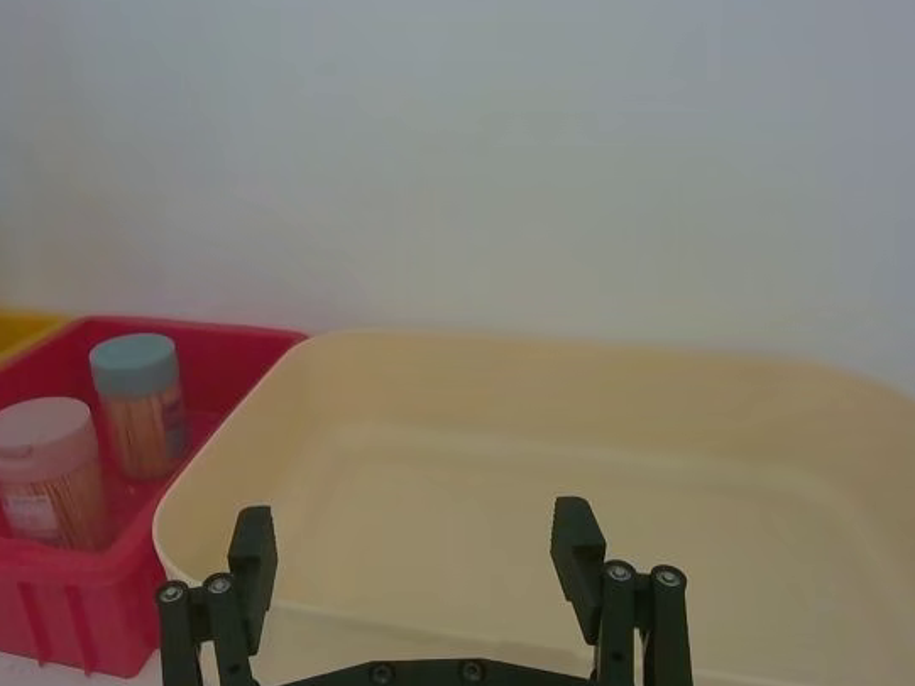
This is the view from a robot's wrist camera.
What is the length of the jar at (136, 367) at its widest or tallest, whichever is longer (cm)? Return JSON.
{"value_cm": 8.9}
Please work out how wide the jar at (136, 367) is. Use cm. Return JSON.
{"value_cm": 4.6}
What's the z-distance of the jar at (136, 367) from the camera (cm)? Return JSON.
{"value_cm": 38.2}
